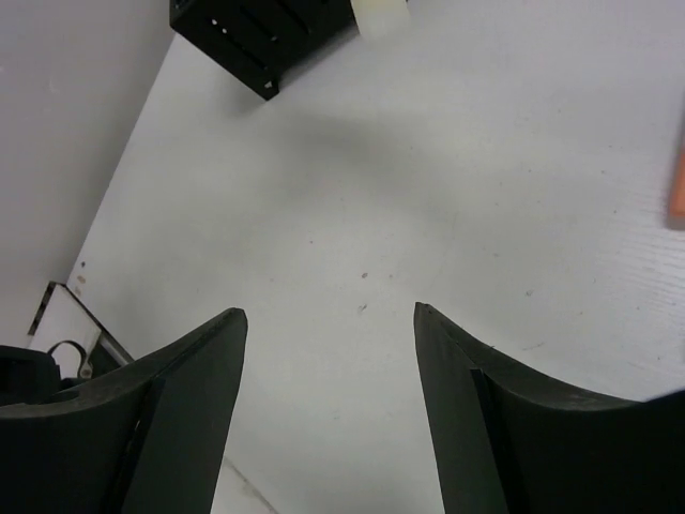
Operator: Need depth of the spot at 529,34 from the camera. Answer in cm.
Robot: Relative to the camera, the spot at 529,34 sits at a depth of 32cm.
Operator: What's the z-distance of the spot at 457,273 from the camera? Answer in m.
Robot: Relative to the camera, the spot at 457,273 sits at a depth of 0.31m.
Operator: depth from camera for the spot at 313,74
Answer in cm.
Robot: The spot at 313,74 is at a depth of 46cm.
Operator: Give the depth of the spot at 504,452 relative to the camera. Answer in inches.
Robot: The spot at 504,452 sits 3in from the camera.
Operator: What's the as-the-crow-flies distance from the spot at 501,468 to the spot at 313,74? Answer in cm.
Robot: distance from the spot at 501,468 to the spot at 313,74 is roughly 46cm
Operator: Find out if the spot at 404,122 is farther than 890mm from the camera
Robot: No
